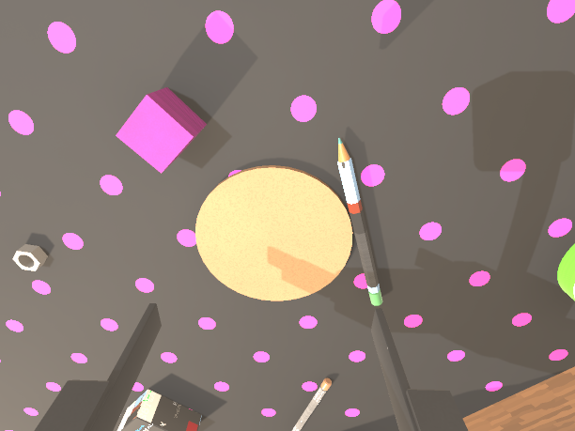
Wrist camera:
- Out of the coaster at (273, 233) and the point at (133, 66), which is closer in?
- the point at (133, 66)
- How far would I have to move to get from the box at (156, 423) to the block at (161, 129) in a straight line?
- 10.4in
- How distant is the coaster at (273, 233) from the nut at (27, 260)?
- 7.0in
- Quick one: the block at (161, 129) or the pencil at (358, 223), which is farther out from the camera?
- the pencil
